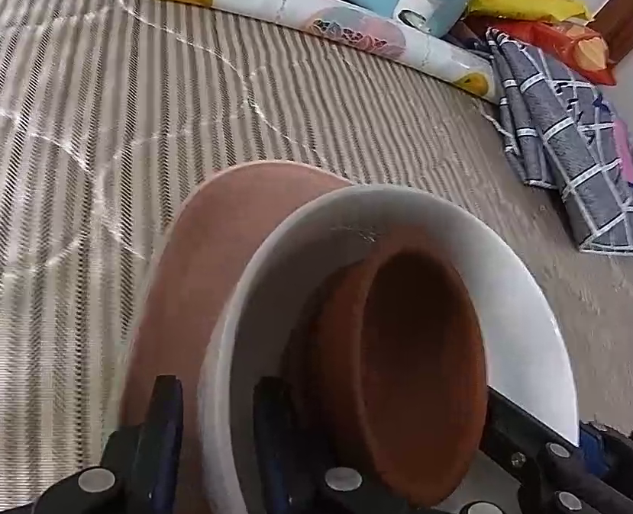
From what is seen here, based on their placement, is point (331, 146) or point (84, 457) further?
point (331, 146)

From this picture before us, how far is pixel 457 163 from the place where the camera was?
0.32m

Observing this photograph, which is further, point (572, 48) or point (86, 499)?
point (572, 48)

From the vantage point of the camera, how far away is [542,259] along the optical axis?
0.32 meters

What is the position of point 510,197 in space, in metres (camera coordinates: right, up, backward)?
(0.150, 0.045, -0.336)

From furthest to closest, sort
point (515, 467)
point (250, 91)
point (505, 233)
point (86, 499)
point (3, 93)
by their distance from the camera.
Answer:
point (505, 233) → point (250, 91) → point (3, 93) → point (515, 467) → point (86, 499)

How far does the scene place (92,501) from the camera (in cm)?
6.4

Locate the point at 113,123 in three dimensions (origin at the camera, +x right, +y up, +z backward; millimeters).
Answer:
(-88, 61, -188)

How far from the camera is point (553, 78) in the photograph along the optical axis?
0.37 m

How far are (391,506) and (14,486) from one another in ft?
0.37

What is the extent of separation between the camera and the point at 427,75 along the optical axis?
0.35m

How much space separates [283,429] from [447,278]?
6.7 centimetres

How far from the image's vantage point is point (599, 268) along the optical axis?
38.4 centimetres

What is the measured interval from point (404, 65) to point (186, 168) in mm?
224

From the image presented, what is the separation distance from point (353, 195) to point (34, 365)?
4.43 inches

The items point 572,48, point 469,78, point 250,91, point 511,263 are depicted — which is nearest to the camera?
point 511,263

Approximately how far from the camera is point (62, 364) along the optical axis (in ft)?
0.44

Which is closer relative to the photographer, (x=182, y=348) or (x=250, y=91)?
(x=182, y=348)

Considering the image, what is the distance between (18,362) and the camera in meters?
0.13

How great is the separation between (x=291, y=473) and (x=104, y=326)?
0.10 meters

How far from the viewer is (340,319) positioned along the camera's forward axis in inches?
4.28

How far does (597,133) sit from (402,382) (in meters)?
0.42

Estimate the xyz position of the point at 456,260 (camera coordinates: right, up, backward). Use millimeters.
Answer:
(45, -1, -145)
